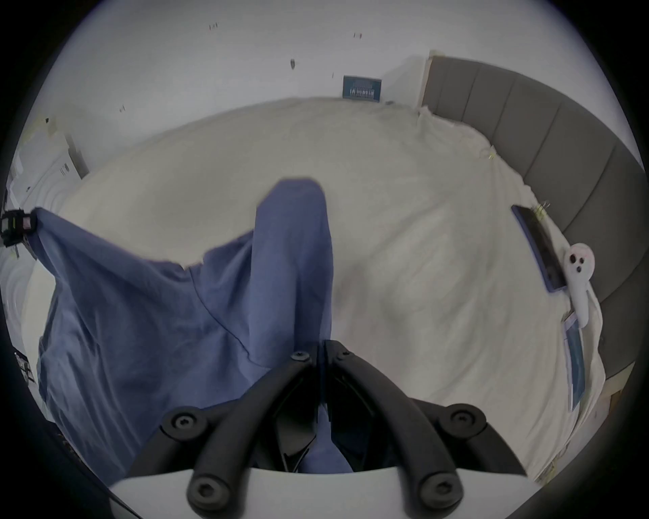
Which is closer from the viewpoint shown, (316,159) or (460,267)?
(460,267)

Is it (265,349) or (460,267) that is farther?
(460,267)

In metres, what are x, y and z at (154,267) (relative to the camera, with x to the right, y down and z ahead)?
(-0.185, 0.008, 0.156)

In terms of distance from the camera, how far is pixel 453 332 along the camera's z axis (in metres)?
0.14

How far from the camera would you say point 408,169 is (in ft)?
0.86

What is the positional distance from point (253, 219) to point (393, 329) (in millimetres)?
181

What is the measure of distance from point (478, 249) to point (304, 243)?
0.678ft

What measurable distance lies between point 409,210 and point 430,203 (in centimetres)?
3.9

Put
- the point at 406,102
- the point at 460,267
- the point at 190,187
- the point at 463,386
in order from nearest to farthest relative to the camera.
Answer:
the point at 463,386
the point at 460,267
the point at 190,187
the point at 406,102

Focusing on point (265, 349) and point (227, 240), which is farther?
point (227, 240)

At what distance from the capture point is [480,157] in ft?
1.06

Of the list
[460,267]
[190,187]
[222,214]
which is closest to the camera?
[460,267]

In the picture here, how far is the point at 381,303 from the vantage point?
157 mm

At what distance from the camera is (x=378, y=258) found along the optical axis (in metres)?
0.18

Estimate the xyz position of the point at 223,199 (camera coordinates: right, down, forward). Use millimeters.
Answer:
(-134, -81, 223)

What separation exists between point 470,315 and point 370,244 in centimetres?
12.5

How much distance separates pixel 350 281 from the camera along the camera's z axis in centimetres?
16.7

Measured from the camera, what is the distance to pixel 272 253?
156 mm

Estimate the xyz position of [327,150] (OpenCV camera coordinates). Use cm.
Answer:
(0.4, -18.4, 28.9)

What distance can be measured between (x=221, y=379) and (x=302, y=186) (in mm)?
212

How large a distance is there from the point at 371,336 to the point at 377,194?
0.552ft

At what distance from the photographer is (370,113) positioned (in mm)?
458

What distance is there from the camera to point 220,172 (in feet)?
0.85
